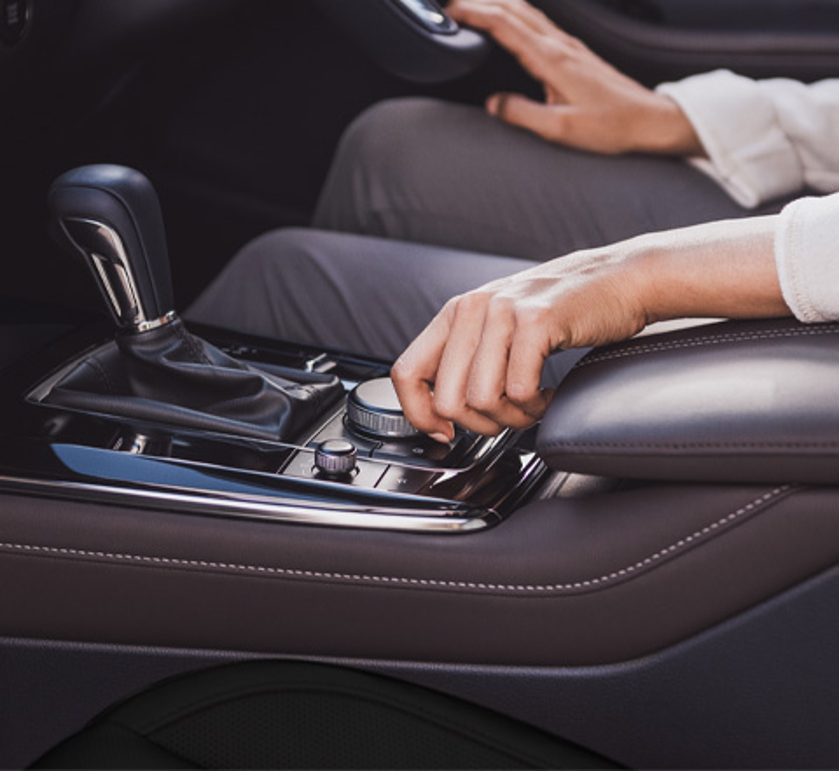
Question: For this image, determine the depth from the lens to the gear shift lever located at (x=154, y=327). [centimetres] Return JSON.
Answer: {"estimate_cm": 114.1}

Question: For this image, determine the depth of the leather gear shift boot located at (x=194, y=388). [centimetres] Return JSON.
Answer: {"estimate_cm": 113.7}

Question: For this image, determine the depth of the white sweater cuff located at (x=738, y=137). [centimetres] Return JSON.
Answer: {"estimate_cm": 155.7}

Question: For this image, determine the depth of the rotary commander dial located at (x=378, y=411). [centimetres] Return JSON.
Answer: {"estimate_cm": 112.6}

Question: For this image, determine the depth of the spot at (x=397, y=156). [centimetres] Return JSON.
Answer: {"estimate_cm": 157.7}

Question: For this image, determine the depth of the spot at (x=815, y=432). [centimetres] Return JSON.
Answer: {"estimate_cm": 97.9}

